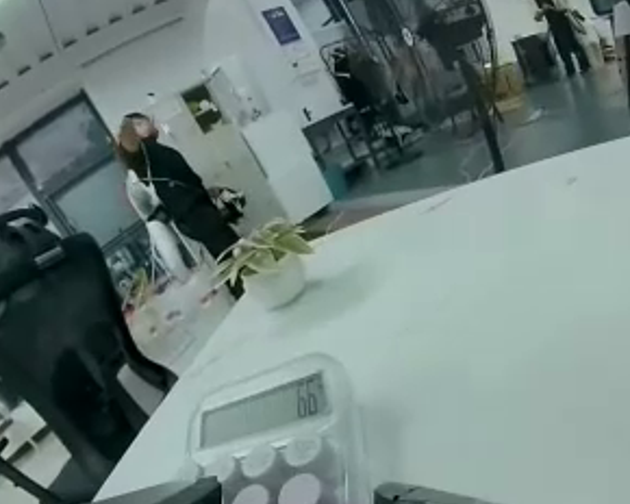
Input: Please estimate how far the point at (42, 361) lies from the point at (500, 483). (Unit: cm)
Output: about 87.5cm
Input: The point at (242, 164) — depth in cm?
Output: about 295.5cm
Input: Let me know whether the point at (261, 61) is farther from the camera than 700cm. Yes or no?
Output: no
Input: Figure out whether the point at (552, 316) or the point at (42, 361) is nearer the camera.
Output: the point at (552, 316)
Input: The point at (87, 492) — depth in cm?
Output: about 61.2cm
